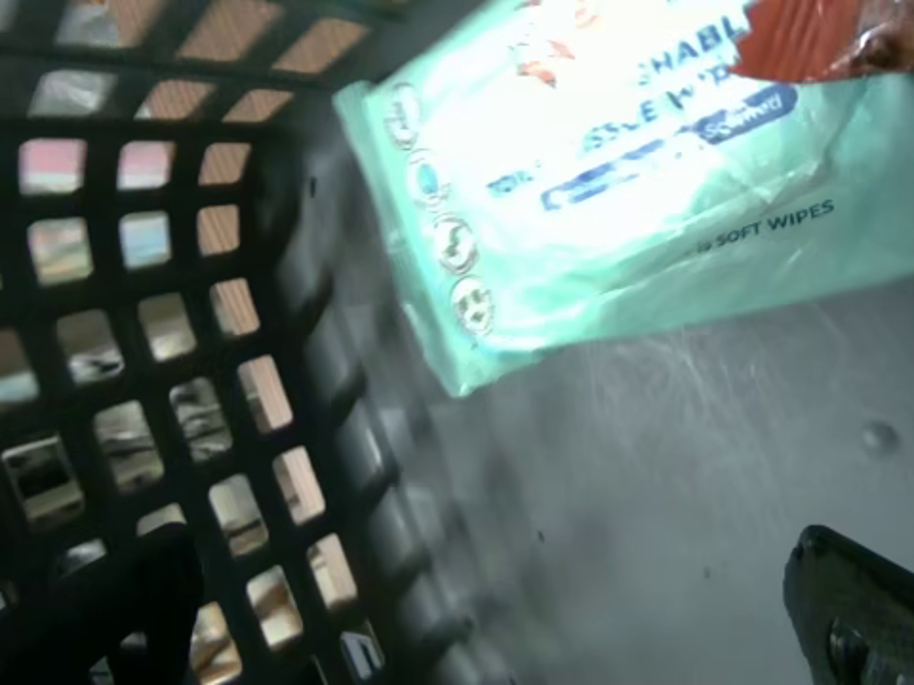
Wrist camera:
Prompt: Scanning the picture left to right like English text, which would you reach first, the red snack wrapper or the pale green tissue packet near x=625, y=193?
Response: the pale green tissue packet

Prompt: With a gradient filter shading the upper part of the frame, which of the red snack wrapper or the pale green tissue packet near x=625, y=193 receives heavier shading?
Response: the red snack wrapper

Prompt: To crop the pale green tissue packet near x=625, y=193 out of this picture while leaving the red snack wrapper in, which edge, right or left, should the crop come from?
Response: left

